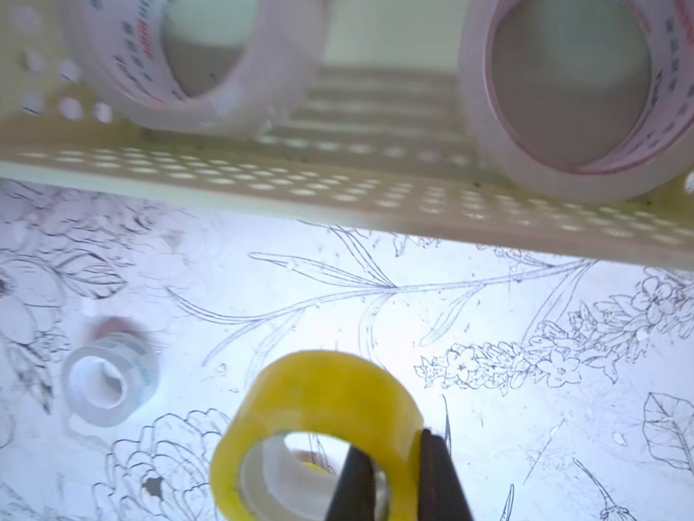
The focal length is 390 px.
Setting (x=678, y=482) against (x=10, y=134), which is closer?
(x=10, y=134)

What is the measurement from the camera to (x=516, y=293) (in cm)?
19.3

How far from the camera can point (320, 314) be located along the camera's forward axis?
224 millimetres

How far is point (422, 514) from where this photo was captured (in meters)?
0.07

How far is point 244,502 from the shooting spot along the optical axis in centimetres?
10.2

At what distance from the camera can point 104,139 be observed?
20.4 centimetres

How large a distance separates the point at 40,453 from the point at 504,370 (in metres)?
0.30

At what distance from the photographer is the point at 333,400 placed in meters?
0.09

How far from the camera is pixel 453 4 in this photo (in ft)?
0.56

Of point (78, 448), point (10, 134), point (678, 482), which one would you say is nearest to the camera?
point (10, 134)

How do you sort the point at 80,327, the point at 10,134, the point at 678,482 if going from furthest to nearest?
1. the point at 80,327
2. the point at 678,482
3. the point at 10,134

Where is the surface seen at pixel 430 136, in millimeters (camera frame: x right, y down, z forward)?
(42, -57, 185)

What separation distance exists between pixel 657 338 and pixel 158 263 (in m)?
0.27

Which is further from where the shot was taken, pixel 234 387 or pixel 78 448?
pixel 78 448

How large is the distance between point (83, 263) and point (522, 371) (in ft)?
0.85

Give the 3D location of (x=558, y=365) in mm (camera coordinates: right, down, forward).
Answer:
(112, 51, 195)

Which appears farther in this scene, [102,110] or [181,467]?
[181,467]

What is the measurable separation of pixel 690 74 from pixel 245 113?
0.18 meters

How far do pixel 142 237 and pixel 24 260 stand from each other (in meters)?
0.08

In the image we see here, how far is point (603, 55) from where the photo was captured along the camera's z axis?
15.7 centimetres

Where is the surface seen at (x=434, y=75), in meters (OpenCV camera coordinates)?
(0.042, -0.082, 0.178)

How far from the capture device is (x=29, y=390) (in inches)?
11.31
